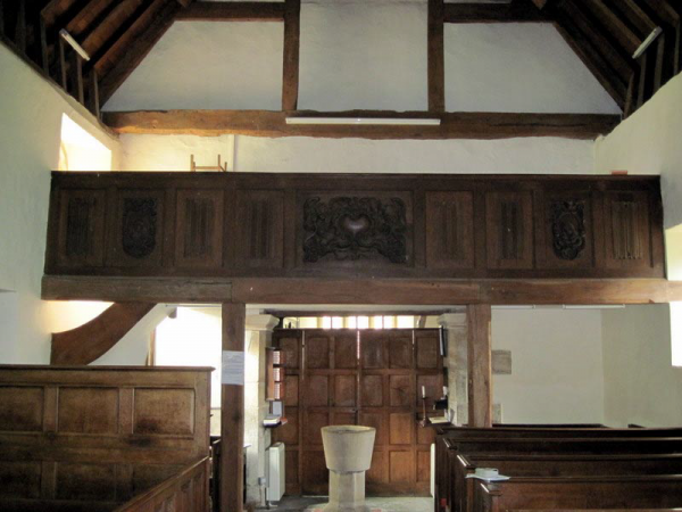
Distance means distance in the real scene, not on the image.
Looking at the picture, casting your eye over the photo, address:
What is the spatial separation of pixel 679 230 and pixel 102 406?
5482mm

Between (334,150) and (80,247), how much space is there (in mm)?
3383

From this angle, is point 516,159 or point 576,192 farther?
point 516,159

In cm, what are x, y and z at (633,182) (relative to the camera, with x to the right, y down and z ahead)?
(288, -72, 725)

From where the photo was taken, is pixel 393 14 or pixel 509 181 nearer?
pixel 509 181

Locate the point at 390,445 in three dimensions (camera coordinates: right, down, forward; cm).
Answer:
(76, 291, 1134)

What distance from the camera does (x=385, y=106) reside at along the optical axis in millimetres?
8852

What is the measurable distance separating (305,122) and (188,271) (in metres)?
2.50

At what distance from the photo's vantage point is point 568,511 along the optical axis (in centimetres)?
390

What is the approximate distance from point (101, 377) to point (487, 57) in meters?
5.91

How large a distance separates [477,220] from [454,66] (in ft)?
8.44

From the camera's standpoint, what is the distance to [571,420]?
9.95 meters

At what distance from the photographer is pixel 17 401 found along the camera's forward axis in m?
5.88

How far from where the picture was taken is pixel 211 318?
10.2 meters

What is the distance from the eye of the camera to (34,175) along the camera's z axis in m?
6.89

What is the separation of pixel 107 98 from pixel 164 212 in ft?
7.81

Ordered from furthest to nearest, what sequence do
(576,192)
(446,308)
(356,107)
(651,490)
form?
(446,308), (356,107), (576,192), (651,490)

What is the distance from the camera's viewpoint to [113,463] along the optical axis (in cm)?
575

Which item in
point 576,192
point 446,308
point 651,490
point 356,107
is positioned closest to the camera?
point 651,490

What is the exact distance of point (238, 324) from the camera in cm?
711

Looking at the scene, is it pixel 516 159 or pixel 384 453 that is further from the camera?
pixel 384 453

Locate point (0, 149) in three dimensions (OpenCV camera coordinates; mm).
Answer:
(-2881, -899, 6234)

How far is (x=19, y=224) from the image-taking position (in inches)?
263
